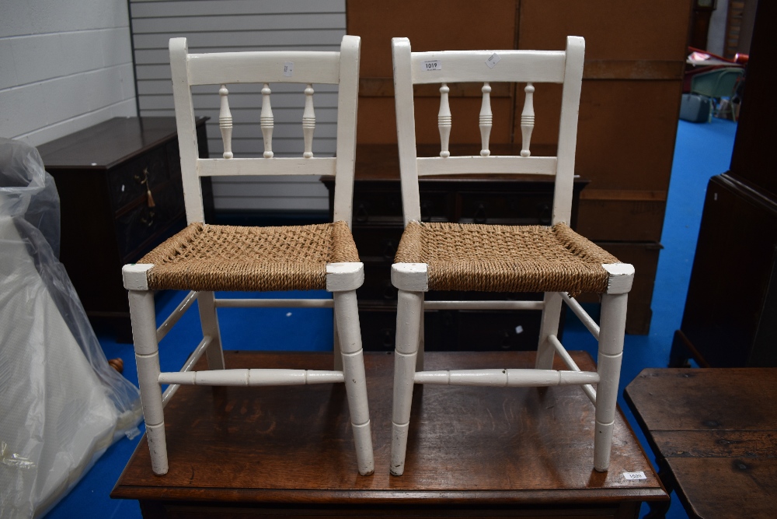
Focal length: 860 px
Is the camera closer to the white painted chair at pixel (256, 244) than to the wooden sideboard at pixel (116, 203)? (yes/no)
yes
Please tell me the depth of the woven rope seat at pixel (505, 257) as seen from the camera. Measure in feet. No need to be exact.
5 ft
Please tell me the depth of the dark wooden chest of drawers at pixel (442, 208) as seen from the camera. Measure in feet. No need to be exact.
8 ft
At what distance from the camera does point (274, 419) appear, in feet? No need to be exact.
6 ft
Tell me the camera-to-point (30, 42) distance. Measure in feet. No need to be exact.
9 ft
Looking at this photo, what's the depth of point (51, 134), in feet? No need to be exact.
9 ft
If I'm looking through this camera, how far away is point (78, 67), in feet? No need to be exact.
10 ft
